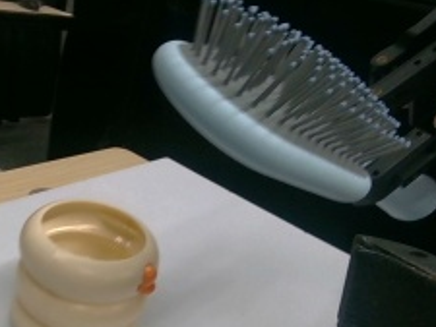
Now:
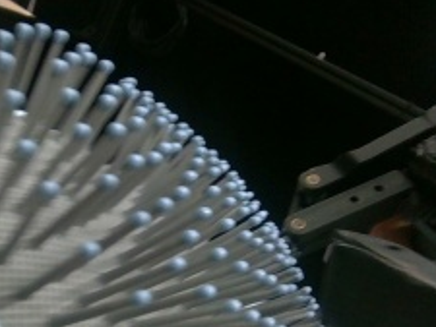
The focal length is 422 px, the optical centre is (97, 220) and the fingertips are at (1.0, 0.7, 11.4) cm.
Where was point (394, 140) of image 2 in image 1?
out of view
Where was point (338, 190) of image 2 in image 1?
[403, 60]
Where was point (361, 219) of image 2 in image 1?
[428, 77]
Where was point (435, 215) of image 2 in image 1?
out of view
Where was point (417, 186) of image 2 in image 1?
out of view
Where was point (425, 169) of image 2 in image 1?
out of view
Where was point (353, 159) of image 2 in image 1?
[411, 34]
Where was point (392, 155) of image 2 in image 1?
out of view
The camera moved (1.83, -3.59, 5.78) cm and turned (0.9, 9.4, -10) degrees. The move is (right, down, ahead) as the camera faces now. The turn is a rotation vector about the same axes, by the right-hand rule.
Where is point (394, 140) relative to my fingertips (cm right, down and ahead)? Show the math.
Match in image 1: out of view, so can't triangulate
Depth by eye: about 16.8 cm
Right of the camera: about 12.0 cm
Down from the camera: about -3.2 cm
From the fingertips = (right, down, depth) - fingertips = (12.0, -3.2, 16.8) - (1.0, 0.7, 11.4) = (11.0, -3.9, 5.4) cm
Between the fingers? no
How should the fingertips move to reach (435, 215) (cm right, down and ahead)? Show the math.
Match in image 1: out of view, so can't triangulate
Depth by eye: about 15.8 cm
Right of the camera = (x - centre x) * depth / focal length = (435 - 97) * 15.8 / 422 = 12.7 cm
Down from the camera = (y - centre y) * depth / focal length = (215 - 220) * 15.8 / 422 = -0.2 cm
From the fingertips = (right, down, depth) - fingertips = (12.7, -0.2, 15.8) - (1.0, 0.7, 11.4) = (11.7, -0.9, 4.4) cm
Between the fingers? no
